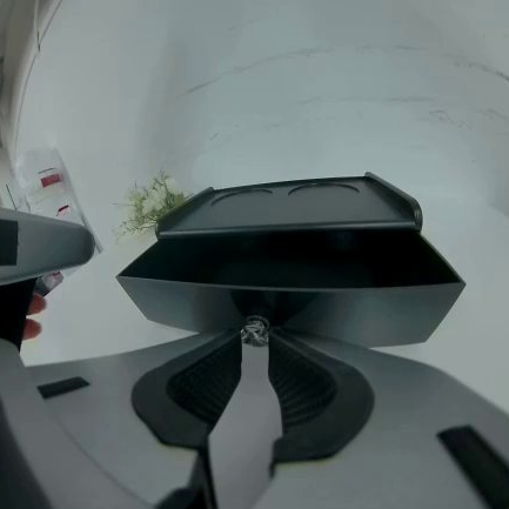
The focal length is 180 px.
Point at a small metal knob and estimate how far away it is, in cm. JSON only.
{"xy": [254, 332], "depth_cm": 8.8}
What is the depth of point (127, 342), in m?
0.155
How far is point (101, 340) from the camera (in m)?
0.158
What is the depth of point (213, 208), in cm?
19.5
